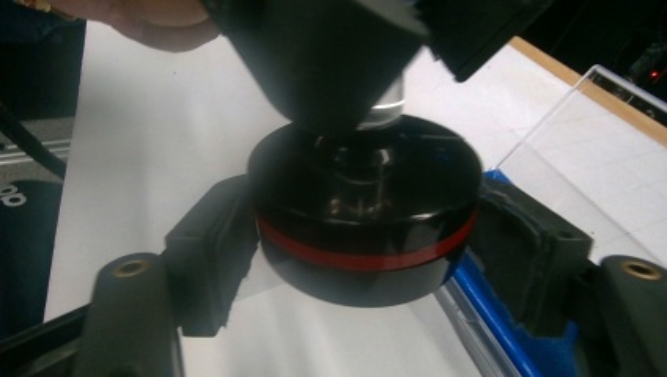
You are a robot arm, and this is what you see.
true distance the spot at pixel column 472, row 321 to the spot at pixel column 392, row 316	3.9 cm.
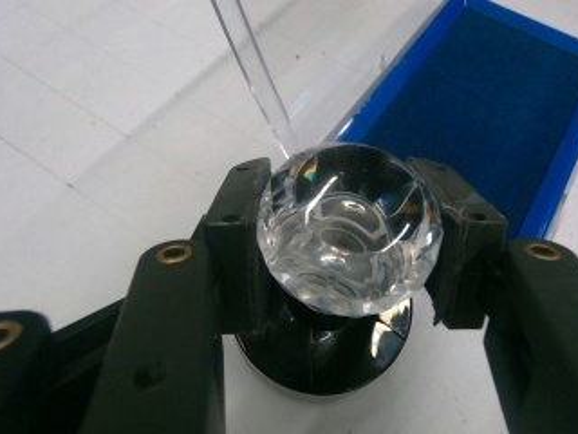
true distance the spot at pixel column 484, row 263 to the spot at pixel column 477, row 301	0.9 cm.
